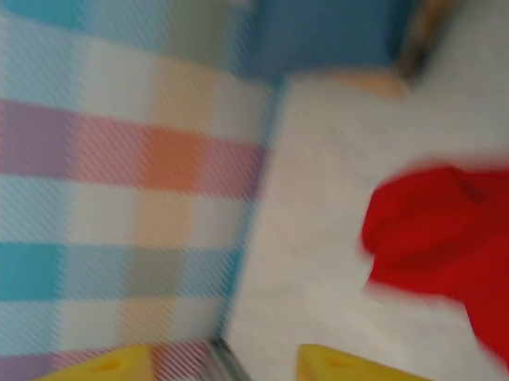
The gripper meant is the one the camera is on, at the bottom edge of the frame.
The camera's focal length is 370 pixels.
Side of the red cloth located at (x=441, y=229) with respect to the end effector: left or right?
Right.
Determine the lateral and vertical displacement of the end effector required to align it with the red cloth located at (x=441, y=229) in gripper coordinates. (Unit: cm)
Right: 15.8 centimetres, down: 4.4 centimetres.
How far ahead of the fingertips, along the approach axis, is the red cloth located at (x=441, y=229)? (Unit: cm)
Around 16.4 centimetres.
